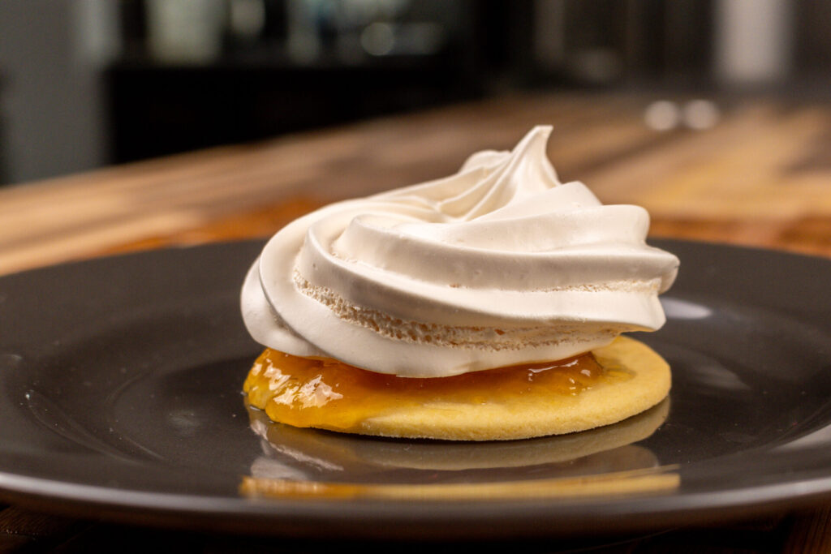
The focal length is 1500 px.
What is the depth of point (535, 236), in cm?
24.9
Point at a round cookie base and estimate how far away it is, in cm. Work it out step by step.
Pixel: (528, 406)
Endpoints: (273, 419), (668, 383)
Span in the image = sqrt((668 - 273)**2 + (419 - 383)**2) = 397 px
Actual span ~ 6.4 cm
Depth = focal length * actual span / span in the image = 1500 * 6.4 / 397 = 24.2 cm
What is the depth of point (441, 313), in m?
0.237
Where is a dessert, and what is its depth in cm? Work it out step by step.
Pixel: (460, 309)
Endpoints: (247, 325), (673, 279)
Span in the image = sqrt((673 - 247)**2 + (325 - 279)**2) = 428 px
Actual span ~ 7.0 cm
Depth = focal length * actual span / span in the image = 1500 * 7.0 / 428 = 24.5 cm
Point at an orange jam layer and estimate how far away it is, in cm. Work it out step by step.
Pixel: (389, 392)
Endpoints: (247, 392), (626, 375)
Span in the image = sqrt((626 - 247)**2 + (392 - 375)**2) = 379 px
Actual span ~ 6.3 cm
Depth = focal length * actual span / span in the image = 1500 * 6.3 / 379 = 24.9 cm
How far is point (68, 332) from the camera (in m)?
0.276
